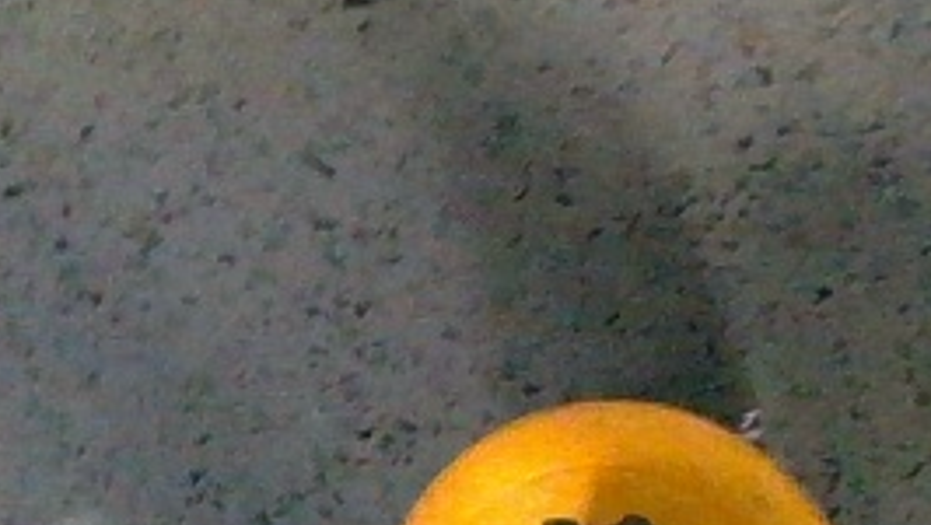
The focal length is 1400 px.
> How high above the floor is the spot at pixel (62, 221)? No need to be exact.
roughly 0 millimeters
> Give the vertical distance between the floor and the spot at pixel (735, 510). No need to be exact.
roughly 72 millimeters
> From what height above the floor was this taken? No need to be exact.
roughly 180 millimeters
